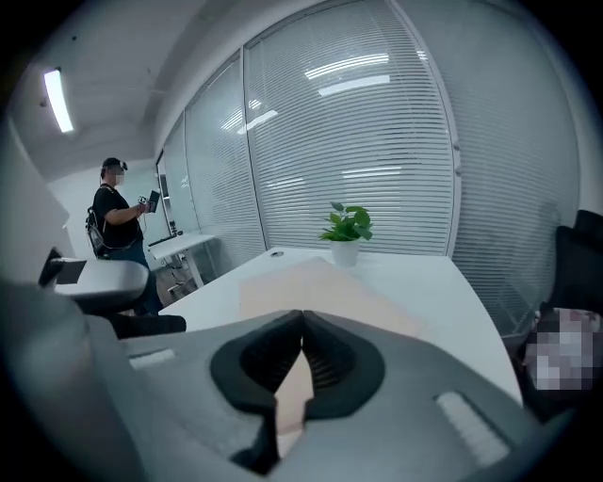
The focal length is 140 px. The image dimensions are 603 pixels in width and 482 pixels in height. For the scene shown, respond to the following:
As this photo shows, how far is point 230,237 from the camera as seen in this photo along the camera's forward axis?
121.2 cm

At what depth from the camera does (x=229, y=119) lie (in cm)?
81.3

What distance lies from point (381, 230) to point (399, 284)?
34.9 centimetres

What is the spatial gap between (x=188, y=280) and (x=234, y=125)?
2.34 meters

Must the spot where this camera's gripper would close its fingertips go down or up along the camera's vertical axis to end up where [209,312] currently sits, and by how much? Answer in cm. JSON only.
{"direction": "down", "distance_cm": 14.3}

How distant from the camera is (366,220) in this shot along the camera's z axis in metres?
0.43

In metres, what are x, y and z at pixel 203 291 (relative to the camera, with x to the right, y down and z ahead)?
(-0.338, 0.176, 0.419)

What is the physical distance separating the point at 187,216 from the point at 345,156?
6.538 ft

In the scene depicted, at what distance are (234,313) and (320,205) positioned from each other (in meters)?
0.62

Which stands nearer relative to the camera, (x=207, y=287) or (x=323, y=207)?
(x=207, y=287)

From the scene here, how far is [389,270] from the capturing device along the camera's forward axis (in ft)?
1.33

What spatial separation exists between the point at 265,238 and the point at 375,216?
721 mm

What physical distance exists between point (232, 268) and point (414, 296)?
149.0 centimetres

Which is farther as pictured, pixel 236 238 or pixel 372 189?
pixel 236 238

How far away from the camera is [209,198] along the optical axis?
120.1 centimetres

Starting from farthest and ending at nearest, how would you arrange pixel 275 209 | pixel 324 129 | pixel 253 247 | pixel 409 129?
pixel 253 247, pixel 275 209, pixel 324 129, pixel 409 129

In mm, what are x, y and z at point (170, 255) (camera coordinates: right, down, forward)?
(-1102, 127, 932)

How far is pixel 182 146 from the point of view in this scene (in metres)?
1.23

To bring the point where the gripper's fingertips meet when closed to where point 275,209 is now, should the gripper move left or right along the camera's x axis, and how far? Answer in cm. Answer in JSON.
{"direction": "left", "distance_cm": 16.3}

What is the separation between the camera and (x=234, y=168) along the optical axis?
0.94m

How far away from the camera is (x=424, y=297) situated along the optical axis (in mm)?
266

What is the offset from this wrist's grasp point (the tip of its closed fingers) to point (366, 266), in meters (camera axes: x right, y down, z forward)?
(0.225, 0.036, 0.344)

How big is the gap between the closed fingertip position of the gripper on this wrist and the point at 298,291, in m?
0.19

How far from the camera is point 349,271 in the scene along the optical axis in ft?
1.46

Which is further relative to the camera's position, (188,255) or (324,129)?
(188,255)

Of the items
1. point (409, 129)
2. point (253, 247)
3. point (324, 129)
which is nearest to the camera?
point (409, 129)

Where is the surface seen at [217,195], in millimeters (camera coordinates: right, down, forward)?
(-756, -402, 1126)
